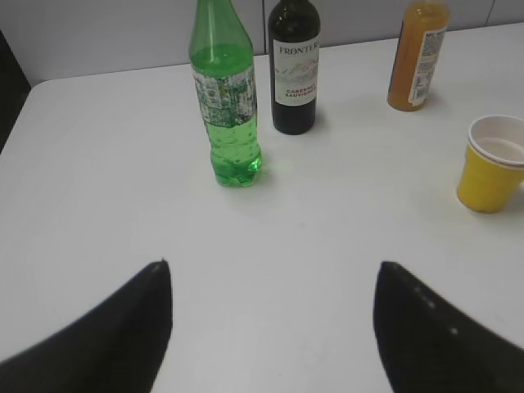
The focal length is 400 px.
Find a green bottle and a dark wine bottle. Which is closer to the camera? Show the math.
Green bottle: at (221, 49), depth ~ 36.7 cm
Dark wine bottle: at (293, 24), depth ~ 43.9 cm
Comparison: 36.7 < 43.9
Closer: green bottle
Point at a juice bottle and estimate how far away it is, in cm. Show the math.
Location: (426, 18)
Opposite edges: (397, 48), (436, 59)
Size in the image = sqrt((436 - 397)**2 + (59 - 48)**2) = 41 px
Actual size ~ 5.3 cm
Distance = focal length * actual size / size in the image = 400 * 5.3 / 41 = 51.7 cm
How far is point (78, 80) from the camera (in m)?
0.68
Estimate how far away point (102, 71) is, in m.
0.71
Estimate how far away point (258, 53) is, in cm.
72.9
